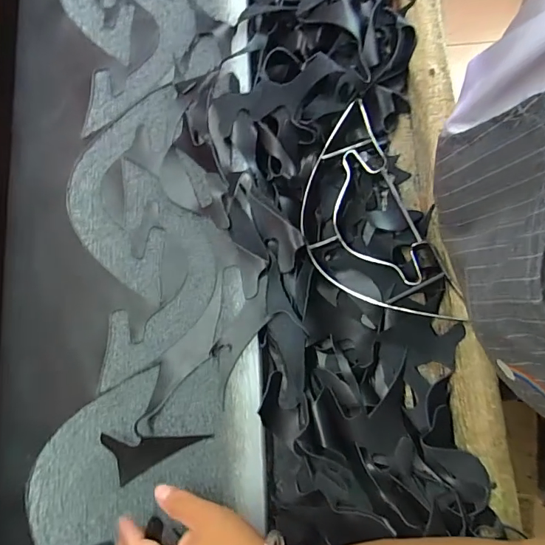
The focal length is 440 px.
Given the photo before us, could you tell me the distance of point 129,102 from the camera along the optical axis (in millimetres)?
527

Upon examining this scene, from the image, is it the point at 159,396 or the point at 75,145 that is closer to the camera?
the point at 159,396

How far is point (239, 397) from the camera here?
0.458 metres

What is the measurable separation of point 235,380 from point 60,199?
0.954 feet

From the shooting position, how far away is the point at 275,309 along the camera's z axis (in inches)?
18.23

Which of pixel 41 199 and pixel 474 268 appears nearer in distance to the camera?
pixel 474 268

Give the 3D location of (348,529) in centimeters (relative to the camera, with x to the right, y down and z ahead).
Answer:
(7.5, 25.6, 43.8)

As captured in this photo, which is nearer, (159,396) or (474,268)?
(474,268)

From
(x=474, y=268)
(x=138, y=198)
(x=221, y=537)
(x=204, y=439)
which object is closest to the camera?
(x=474, y=268)

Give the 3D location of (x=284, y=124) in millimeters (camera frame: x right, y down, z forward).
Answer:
(14, -167, 492)

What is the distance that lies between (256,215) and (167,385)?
20.5 cm

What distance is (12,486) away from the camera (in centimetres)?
45.6

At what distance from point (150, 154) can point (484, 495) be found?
1.619ft

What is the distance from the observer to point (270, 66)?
1.691 feet

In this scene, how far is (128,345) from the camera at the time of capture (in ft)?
1.559

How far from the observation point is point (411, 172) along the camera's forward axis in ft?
1.638

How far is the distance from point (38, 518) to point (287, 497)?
0.831 ft

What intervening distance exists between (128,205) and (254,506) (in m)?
0.348

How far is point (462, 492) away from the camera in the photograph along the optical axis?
15.95 inches

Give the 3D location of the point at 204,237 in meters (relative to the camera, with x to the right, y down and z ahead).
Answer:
(-0.077, -0.039, 0.492)

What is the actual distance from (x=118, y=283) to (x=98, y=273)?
0.089 feet

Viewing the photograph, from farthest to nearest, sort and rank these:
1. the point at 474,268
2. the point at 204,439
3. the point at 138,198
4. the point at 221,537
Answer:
the point at 138,198 > the point at 204,439 > the point at 221,537 > the point at 474,268

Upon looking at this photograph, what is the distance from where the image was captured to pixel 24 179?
0.517 metres
